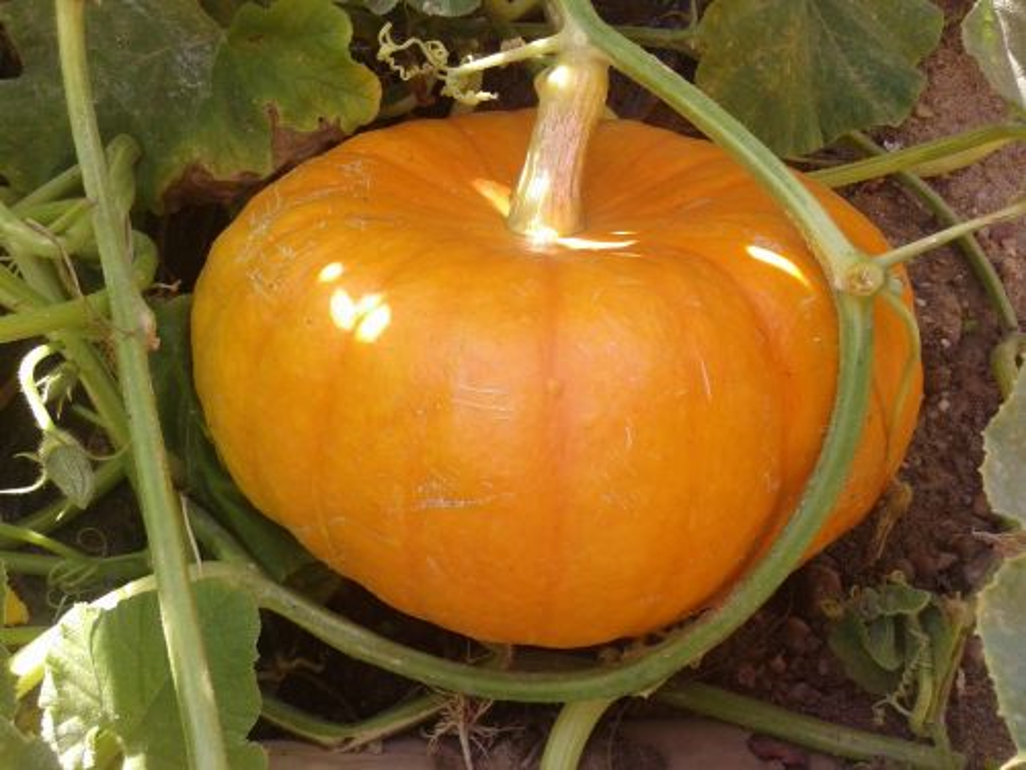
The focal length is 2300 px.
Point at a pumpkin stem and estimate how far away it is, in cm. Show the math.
Pixel: (561, 142)
Edges: (538, 241), (583, 35)
Span in pixels = √((583 - 538)² + (241 - 35)²) = 211 px
Physical span ≈ 8.4 cm
Depth = focal length · physical span / span in pixels = 2300 · 8.4 / 211 = 91.6 cm
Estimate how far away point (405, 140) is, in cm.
97.7
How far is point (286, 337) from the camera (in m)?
0.900
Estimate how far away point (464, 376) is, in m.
0.859
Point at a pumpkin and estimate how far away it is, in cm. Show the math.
Pixel: (532, 376)
Edges: (193, 339), (914, 419)
Span in pixels = √((914 - 193)² + (419 - 339)²) = 725 px
Physical span ≈ 28.0 cm
Depth = focal length · physical span / span in pixels = 2300 · 28.0 / 725 = 88.8 cm
